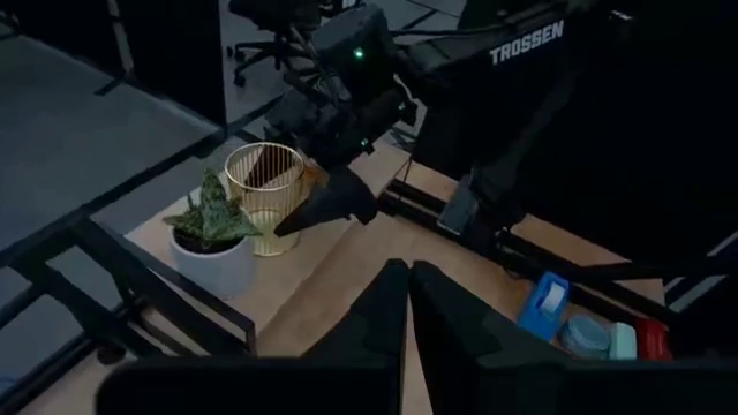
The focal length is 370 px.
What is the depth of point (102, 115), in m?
1.95
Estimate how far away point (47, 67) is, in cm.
219.3
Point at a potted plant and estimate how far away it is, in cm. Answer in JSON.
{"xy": [213, 228], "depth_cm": 33.6}
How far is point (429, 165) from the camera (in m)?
0.94
